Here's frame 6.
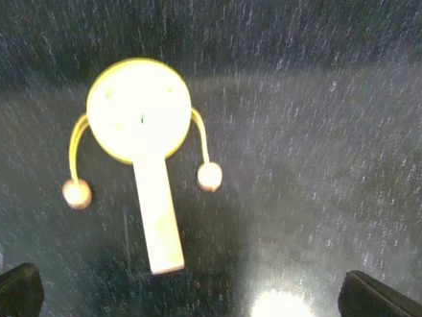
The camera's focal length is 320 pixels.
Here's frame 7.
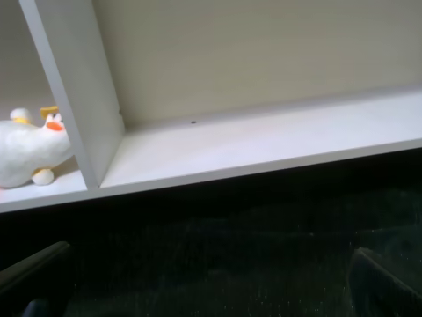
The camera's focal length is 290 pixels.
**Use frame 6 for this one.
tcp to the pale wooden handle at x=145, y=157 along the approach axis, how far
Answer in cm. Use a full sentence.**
Counting only the direction the gripper points, the pale wooden handle at x=145, y=157 is ahead of the jaw tips by 6.4 cm.

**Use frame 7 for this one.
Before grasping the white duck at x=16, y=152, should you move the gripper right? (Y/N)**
N

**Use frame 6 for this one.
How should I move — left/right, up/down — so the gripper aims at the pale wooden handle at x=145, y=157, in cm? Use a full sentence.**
Aligning the claw with the pale wooden handle at x=145, y=157 in the tool frame takes 2.4 cm to the left and 1.0 cm up.

